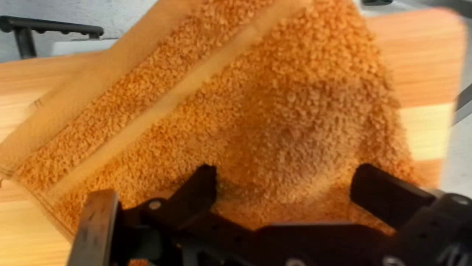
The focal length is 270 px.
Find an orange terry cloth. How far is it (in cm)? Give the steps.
Location: (228, 122)
Edge pixels: (24, 122), (398, 113)
Size in the image = sqrt((398 - 24)**2 + (122 - 113)**2) = 374 px
Real size ~ 18.2 cm
Depth = focal length * real size / size in the image = 270 * 18.2 / 374 = 13.1 cm
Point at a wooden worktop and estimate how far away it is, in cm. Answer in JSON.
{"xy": [424, 129], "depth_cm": 14.9}
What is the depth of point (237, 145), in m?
0.13
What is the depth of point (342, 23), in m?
0.12
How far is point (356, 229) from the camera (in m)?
0.09
